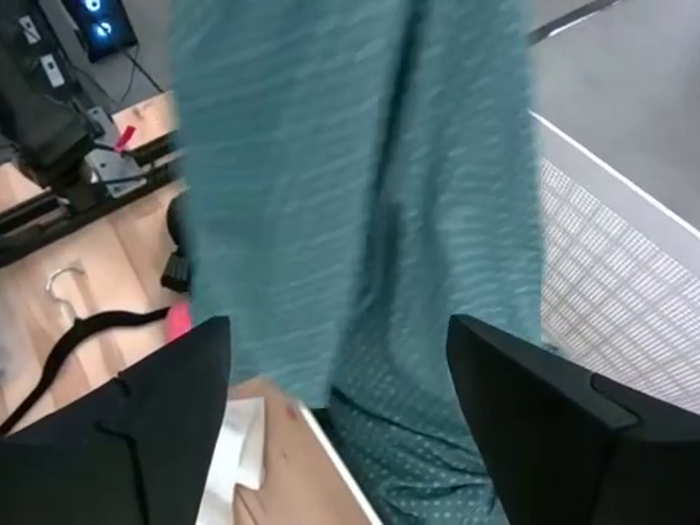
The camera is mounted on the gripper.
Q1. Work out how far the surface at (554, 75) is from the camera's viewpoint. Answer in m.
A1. About 2.018 m

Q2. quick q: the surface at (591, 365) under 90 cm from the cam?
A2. Yes

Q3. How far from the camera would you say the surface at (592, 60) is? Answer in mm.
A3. About 2066 mm

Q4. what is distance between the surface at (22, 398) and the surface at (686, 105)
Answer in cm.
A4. About 232.1 cm

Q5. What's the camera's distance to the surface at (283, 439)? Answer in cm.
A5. About 47.5 cm

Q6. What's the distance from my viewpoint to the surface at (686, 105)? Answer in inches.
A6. About 76.0 in

